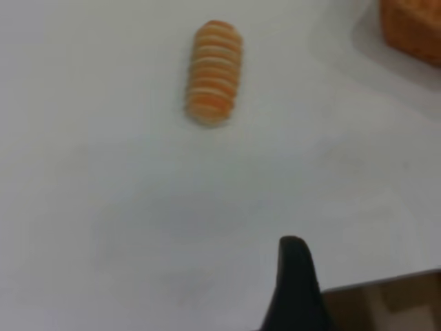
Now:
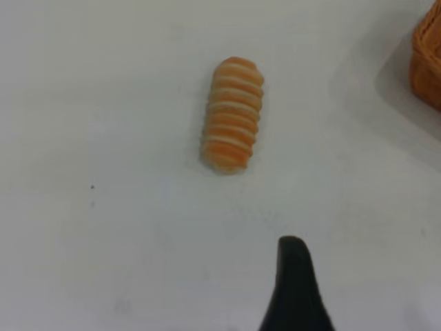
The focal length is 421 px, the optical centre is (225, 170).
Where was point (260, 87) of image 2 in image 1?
[240, 46]
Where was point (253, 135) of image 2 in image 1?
[234, 88]
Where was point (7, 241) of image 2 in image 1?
[4, 198]
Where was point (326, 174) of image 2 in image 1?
[308, 120]
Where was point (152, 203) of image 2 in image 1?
[142, 156]
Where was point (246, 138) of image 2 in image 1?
[227, 89]
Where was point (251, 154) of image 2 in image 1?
[233, 106]
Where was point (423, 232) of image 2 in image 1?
[406, 165]
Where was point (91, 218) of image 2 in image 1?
[83, 173]
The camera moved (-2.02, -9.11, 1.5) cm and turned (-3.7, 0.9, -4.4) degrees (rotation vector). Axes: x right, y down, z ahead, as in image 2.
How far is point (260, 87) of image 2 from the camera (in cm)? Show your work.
Match in image 1: (240, 46)
Lens distortion: small
Corrected for the turn = (240, 46) rotated by (3.7, -0.9, 4.4) degrees = (244, 17)
Parallax in y = 17 - 87 = -70 px
Pixels from centre = 17 - 170 = -153 px
Depth = (focal length · move down - pixels from centre · move ahead) / parallax = (421 · (-9.11) - (-153) · 1.5) / (-70) = (-3835.31 - (-229.5)) / (-70) = -3605.81 / (-70) = 51.5 cm
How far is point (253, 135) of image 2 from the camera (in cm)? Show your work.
Match in image 1: (234, 88)
Lens distortion: small
Corrected for the turn = (234, 88) rotated by (3.7, -0.9, 4.4) degrees = (235, 60)
Parallax in y = 60 - 135 = -75 px
Pixels from centre = 60 - 170 = -110 px
Depth = (focal length · move down - pixels from centre · move ahead) / parallax = (421 · (-9.11) - (-110) · 1.5) / (-75) = (-3835.31 - (-165)) / (-75) = -3670.31 / (-75) = 48.9 cm
